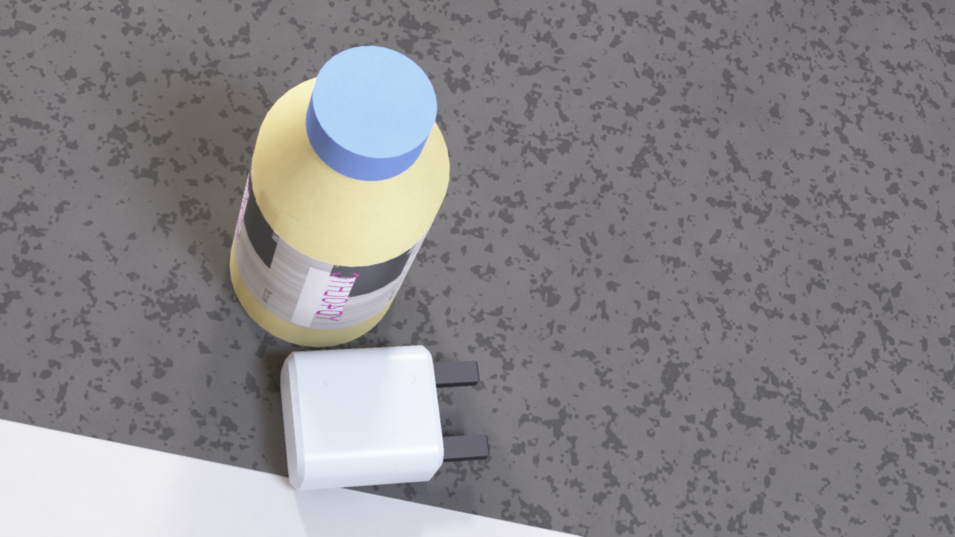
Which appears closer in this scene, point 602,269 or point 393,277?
point 393,277

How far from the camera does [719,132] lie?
535 millimetres

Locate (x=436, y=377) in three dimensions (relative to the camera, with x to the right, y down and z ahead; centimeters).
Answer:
(-1.2, 3.1, 46.7)

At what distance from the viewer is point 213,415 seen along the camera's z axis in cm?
46.1

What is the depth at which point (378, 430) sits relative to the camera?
1.467 feet

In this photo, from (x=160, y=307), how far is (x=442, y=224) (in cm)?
8.9

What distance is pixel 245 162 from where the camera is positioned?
1.617 feet

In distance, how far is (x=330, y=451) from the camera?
44.2 centimetres

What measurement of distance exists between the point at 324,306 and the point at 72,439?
79 millimetres

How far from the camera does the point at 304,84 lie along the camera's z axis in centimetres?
42.1

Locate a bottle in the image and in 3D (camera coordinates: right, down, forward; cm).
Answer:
(339, 198), at (-3.4, -1.7, 40.0)

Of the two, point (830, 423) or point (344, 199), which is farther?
point (830, 423)

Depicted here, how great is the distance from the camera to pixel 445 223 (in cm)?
50.0

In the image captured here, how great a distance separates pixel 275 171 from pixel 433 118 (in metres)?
0.044

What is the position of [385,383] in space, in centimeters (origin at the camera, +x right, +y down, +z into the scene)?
(-2.5, 3.2, 45.3)

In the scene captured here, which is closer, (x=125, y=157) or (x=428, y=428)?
(x=428, y=428)

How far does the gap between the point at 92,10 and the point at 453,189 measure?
12.3 cm

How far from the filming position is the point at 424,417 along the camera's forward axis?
0.451 metres
